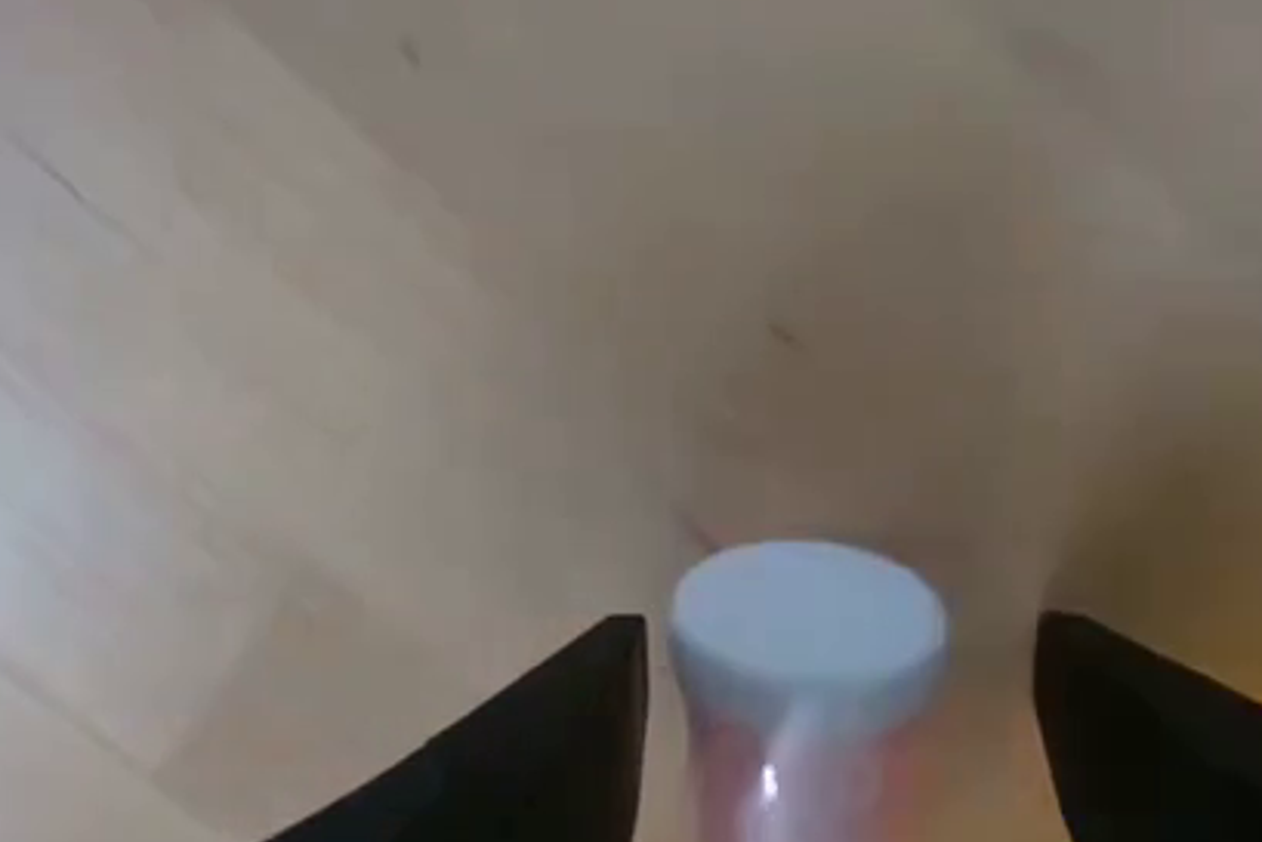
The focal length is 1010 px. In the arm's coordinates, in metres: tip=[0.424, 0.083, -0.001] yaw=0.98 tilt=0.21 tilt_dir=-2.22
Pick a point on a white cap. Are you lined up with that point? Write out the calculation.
White cap: at (806, 630)
Spot straight below the gripper: (859, 654)
Offset right in the picture ~ -0.005 m
Offset up in the picture ~ 0.006 m
Picture right, in the arm's axes = (cos(yaw), sin(yaw)) = (cos(0.98), sin(0.98)) = (0.557, 0.830)
Picture up, in the arm's axes = (-sin(yaw), cos(yaw)) = (-0.830, 0.557)
Move = offset right * picture right + offset up * picture up = -0.005 * (0.557, 0.830) + 0.006 * (-0.830, 0.557) = (-0.008, -0.001) m
Goal = tip + move = (0.424, 0.083) + (-0.008, -0.001) = (0.416, 0.082) m
Length of the move = sqrt((-0.008)**2 + (-0.001)**2) = 0.008 m
Lined up (within 0.02 m)? 0.008 < 0.02, so yes
